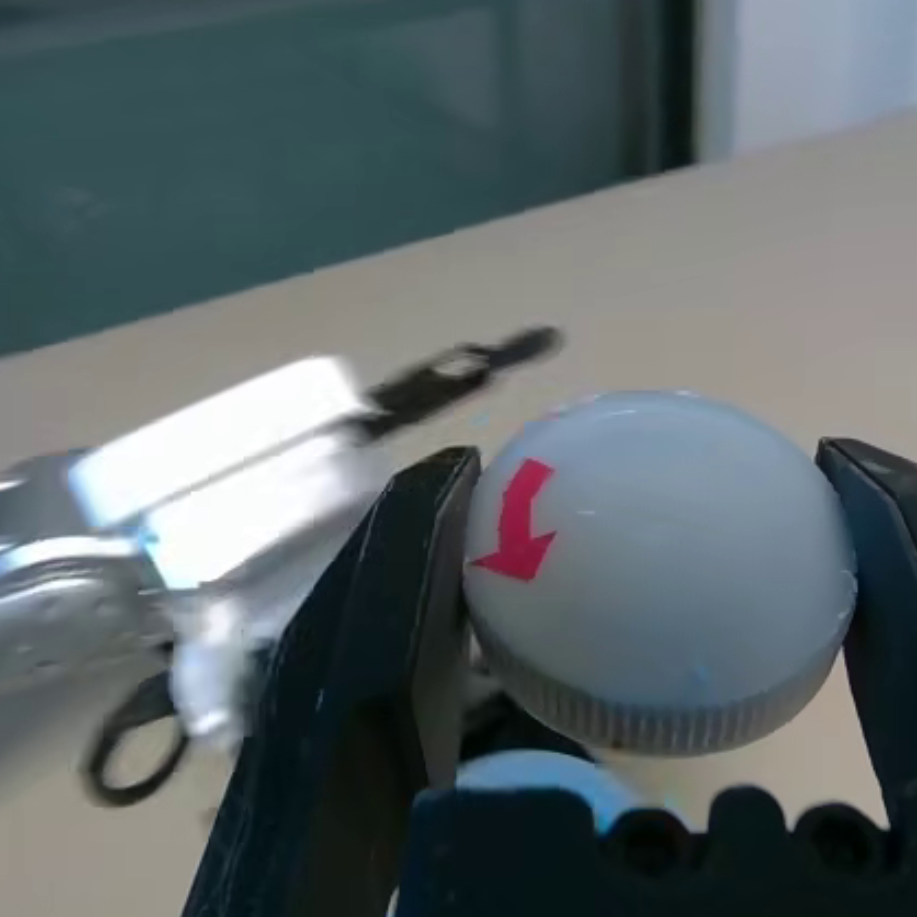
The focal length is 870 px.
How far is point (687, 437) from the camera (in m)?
0.124
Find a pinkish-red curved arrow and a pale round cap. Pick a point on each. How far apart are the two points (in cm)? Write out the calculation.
Pinkish-red curved arrow: pixel (518, 523), depth ≈ 11.3 cm
Pale round cap: pixel (665, 578), depth ≈ 10.7 cm
Offset across the image ≈ 1.9 cm
Depth offset = 11.3 - 10.7 = 0.6 cm
Distance = √(offset across the image² + depth offset²) = √(1.9² + 0.6²) = 2.0 cm
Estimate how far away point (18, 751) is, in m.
0.388
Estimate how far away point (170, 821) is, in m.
0.357
